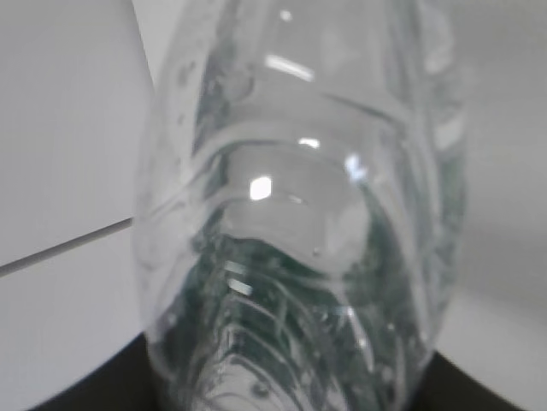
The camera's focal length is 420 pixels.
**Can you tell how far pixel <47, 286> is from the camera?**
~344mm

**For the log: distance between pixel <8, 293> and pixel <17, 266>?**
~21mm

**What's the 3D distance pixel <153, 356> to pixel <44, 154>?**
~302mm

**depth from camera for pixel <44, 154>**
~331mm

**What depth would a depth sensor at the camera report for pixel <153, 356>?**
~79mm

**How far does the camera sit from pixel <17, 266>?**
~328mm

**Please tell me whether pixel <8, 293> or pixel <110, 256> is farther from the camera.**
pixel <110, 256>

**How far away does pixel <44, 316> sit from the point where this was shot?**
~346mm

